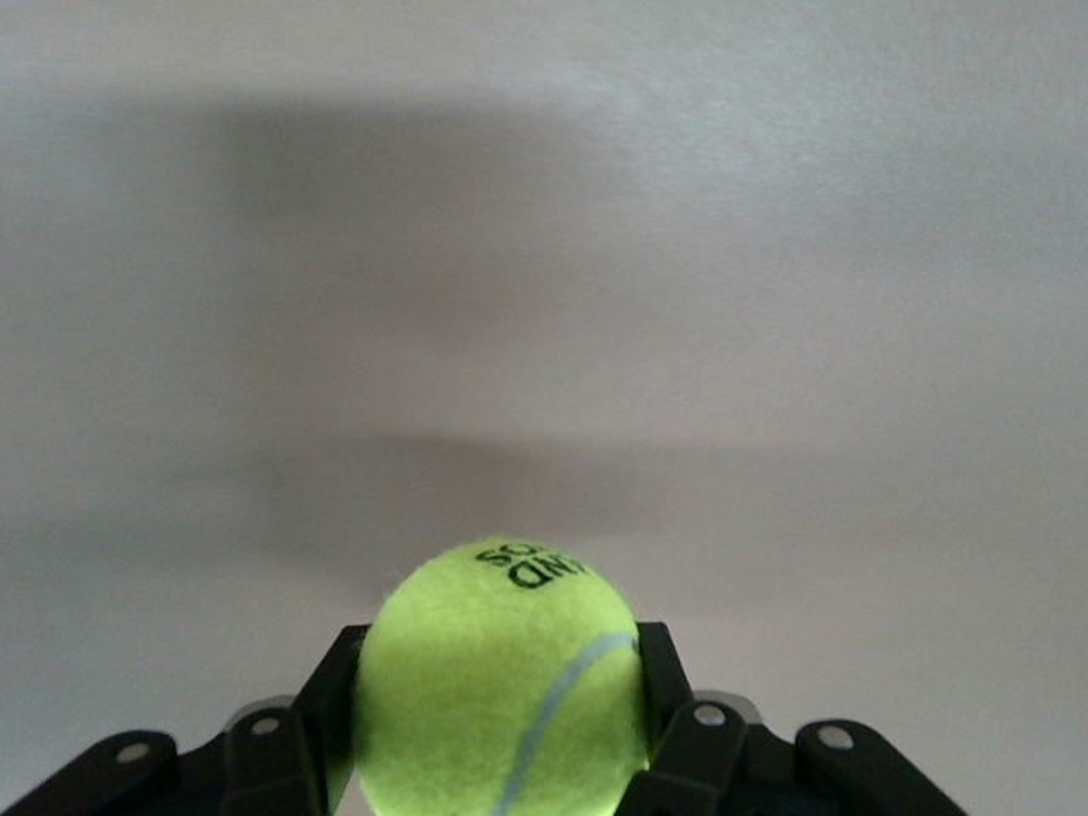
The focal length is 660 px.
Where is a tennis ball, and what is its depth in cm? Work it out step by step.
Pixel: (500, 675)
Endpoints: (357, 676), (640, 676)
Size in pixels = 640 - 357 = 283 px
Physical size ≈ 5.8 cm
Depth = focal length * physical size / size in pixels = 660 * 5.8 / 283 = 13.5 cm
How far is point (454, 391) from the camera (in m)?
0.209
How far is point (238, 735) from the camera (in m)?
0.109
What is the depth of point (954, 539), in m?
0.239
